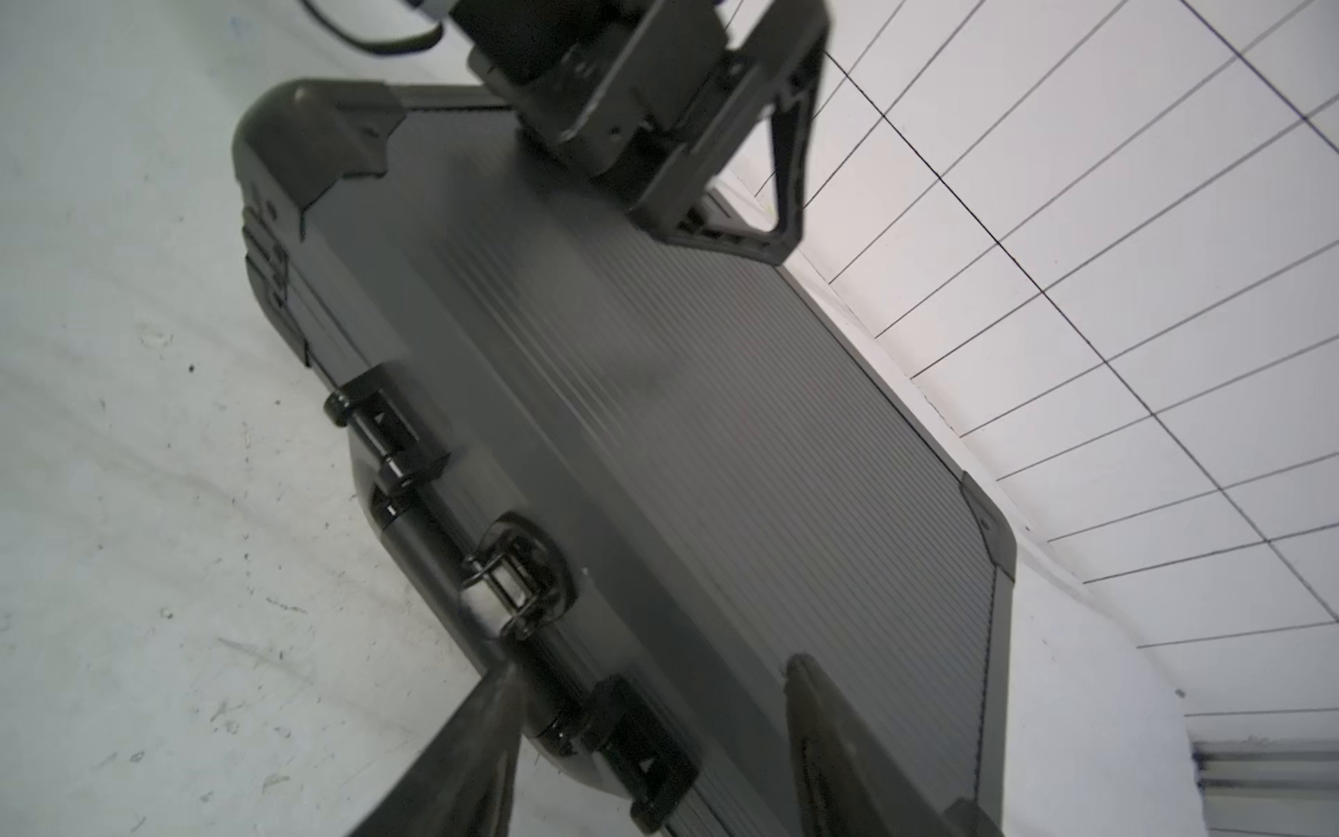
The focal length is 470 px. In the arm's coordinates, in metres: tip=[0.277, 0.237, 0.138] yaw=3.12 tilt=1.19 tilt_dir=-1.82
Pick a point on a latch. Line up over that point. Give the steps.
Latch: at (638, 755)
Spot straight below the gripper: (503, 746)
Gap right in the image ≈ 0.023 m
Gap up in the image ≈ -0.006 m
Image right, in the arm's axes = (cos(yaw), sin(yaw)) = (cos(3.12), sin(3.12)) = (-1.000, 0.022)
Image up, in the arm's axes = (-sin(yaw), cos(yaw)) = (-0.022, -1.000)
Move = gap right × image right + gap up × image up = 0.023 × (-1.000, 0.022) + (-0.006) × (-0.022, -1.000) = (-0.023, 0.007) m
Target = tip + move = (0.277, 0.237) + (-0.023, 0.007) = (0.254, 0.244) m
Distance to move = √((-0.023)² + 0.007²) = 0.024 m
Already lined up (within 0.02 m)? 0.024 ≥ 0.02, so no
